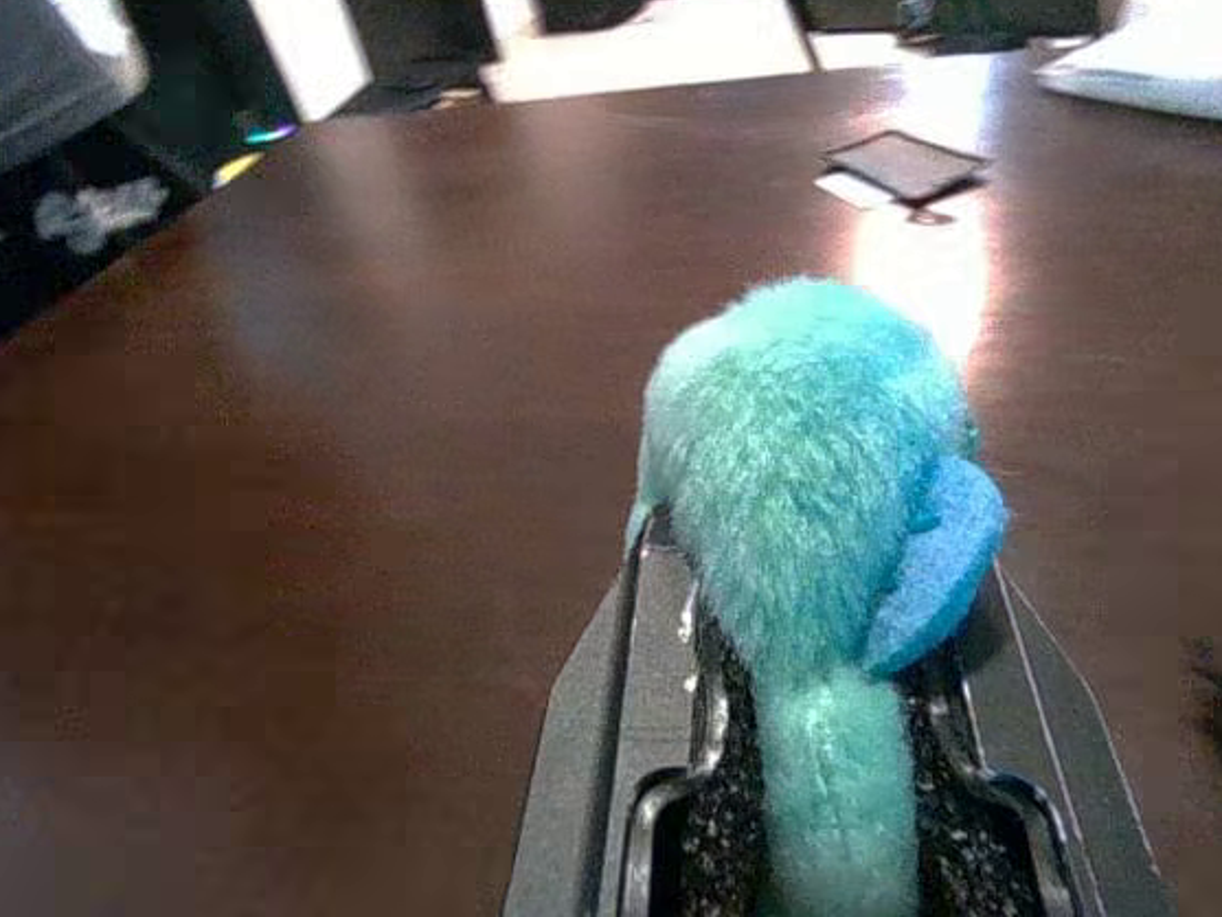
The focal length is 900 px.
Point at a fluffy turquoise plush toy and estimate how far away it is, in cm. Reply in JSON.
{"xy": [806, 424], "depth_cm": 7.4}
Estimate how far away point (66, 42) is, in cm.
66.3
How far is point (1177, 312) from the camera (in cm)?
38.7
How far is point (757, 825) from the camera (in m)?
0.07
